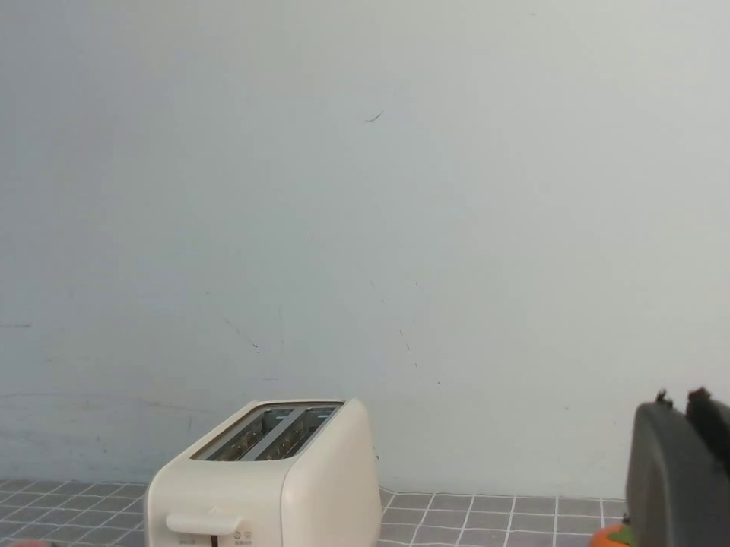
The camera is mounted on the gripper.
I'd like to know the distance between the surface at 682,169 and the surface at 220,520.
55.4 centimetres.

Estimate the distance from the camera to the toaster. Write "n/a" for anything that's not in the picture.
53.7 centimetres.

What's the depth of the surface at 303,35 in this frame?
79.2 centimetres.

